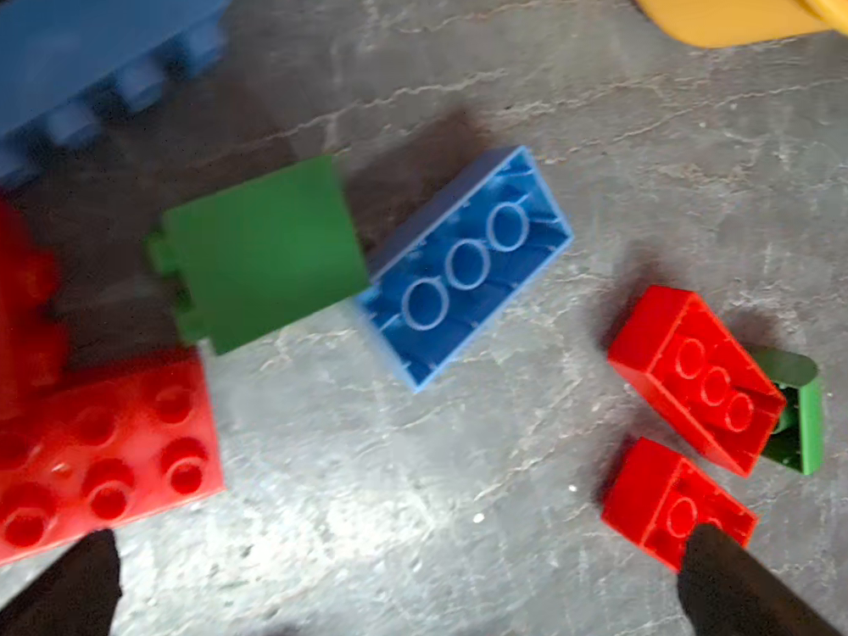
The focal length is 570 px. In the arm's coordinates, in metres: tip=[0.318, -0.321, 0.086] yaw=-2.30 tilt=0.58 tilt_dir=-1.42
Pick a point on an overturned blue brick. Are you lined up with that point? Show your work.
Overturned blue brick: pixel (464, 265)
Spot straight below the gripper: (292, 417)
Error right in the image ≈ 0.045 m
Error up in the image ≈ 0.039 m
Image right, in the arm's axes = (cos(yaw), sin(yaw)) = (cos(-2.30), sin(-2.30)) = (-0.666, -0.746)
Image up, in the arm's axes = (-sin(yaw), cos(yaw)) = (0.746, -0.666)
Move = error right × image right + error up × image up = 0.045 × (-0.666, -0.746) + 0.039 × (0.746, -0.666) = (-0.001, -0.060) m
Target = tip + move = (0.318, -0.321) + (-0.001, -0.060) = (0.317, -0.381) m
Distance to move = √((-0.001)² + (-0.060)²) = 0.060 m
Lined up (within 0.02 m)? 0.060 ≥ 0.02, so no
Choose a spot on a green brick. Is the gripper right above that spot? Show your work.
Green brick: pixel (263, 253)
Spot straight below the gripper: (292, 417)
Error right in the image ≈ -0.013 m
Error up in the image ≈ 0.046 m
Image right, in the arm's axes = (cos(yaw), sin(yaw)) = (cos(-2.30), sin(-2.30)) = (-0.666, -0.746)
Image up, in the arm's axes = (-sin(yaw), cos(yaw)) = (0.746, -0.666)
Move = error right × image right + error up × image up = -0.013 × (-0.666, -0.746) + 0.046 × (0.746, -0.666) = (0.043, -0.021) m
Target = tip + move = (0.318, -0.321) + (0.043, -0.021) = (0.361, -0.342) m
Distance to move = √(0.043² + (-0.021)²) = 0.048 m
Lined up (within 0.02 m)? 0.048 ≥ 0.02, so no
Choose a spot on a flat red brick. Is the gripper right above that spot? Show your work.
Flat red brick: pixel (42, 469)
Spot straight below the gripper: (292, 417)
Error right in the image ≈ -0.059 m
Error up in the image ≈ 0.001 m
Image right, in the arm's axes = (cos(yaw), sin(yaw)) = (cos(-2.30), sin(-2.30)) = (-0.666, -0.746)
Image up, in the arm's axes = (-sin(yaw), cos(yaw)) = (0.746, -0.666)
Move = error right × image right + error up × image up = -0.059 × (-0.666, -0.746) + 0.001 × (0.746, -0.666) = (0.040, 0.043) m
Target = tip + move = (0.318, -0.321) + (0.040, 0.043) = (0.358, -0.278) m
Distance to move = √(0.040² + 0.043²) = 0.059 m
Lined up (within 0.02 m)? 0.059 ≥ 0.02, so no
